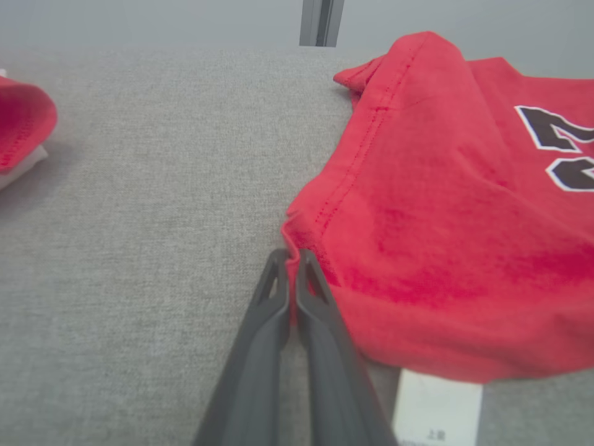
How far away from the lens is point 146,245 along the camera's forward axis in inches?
4.80

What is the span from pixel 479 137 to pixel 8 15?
28.57 inches

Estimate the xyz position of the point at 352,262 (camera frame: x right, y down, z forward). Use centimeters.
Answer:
(2.1, 1.5, 11.2)

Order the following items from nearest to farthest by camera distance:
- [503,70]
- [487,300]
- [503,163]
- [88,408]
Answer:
1. [88,408]
2. [487,300]
3. [503,163]
4. [503,70]

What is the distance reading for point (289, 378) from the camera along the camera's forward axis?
0.095 m

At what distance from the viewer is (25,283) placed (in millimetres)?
108

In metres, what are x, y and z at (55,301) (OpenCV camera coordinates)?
(-0.086, 0.028, 0.105)

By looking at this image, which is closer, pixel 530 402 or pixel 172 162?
pixel 530 402

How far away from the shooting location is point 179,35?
1.759 feet

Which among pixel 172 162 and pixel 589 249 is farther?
pixel 172 162

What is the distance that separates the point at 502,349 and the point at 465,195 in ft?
0.199

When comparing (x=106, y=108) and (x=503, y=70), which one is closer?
(x=106, y=108)

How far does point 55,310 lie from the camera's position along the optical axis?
0.338ft

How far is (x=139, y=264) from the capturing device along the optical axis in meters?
0.116

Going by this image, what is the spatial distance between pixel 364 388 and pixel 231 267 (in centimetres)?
7.3

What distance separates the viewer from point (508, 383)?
0.328 ft

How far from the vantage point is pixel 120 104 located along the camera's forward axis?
0.191 m

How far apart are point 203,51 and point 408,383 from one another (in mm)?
290

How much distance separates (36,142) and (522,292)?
205 mm

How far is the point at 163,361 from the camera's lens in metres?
0.096

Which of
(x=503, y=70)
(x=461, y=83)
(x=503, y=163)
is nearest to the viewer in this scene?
(x=503, y=163)

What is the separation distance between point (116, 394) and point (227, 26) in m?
0.596

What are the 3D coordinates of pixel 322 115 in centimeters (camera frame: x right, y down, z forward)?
(1.6, -6.8, 19.5)
